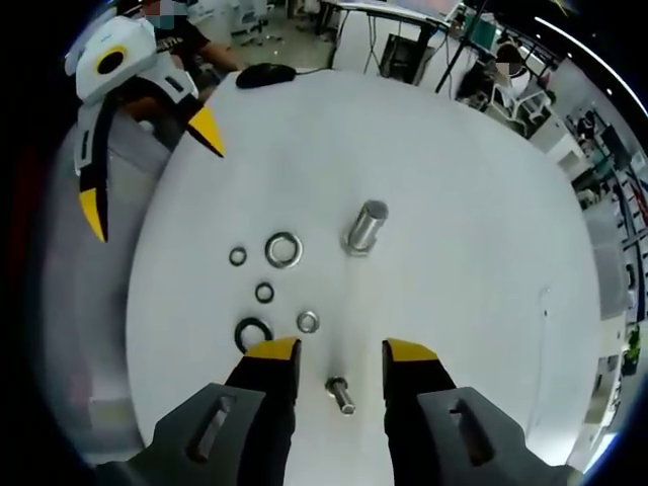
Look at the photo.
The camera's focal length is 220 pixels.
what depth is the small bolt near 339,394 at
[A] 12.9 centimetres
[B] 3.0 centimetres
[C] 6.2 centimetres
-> [A]
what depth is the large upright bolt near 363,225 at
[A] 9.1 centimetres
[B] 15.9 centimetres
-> [B]
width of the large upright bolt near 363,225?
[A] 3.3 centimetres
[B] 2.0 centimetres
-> [B]
